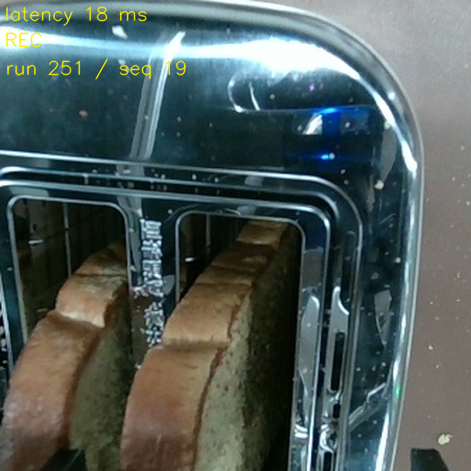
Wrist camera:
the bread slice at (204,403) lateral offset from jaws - Left 1 cm.
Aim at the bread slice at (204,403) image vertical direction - Up.
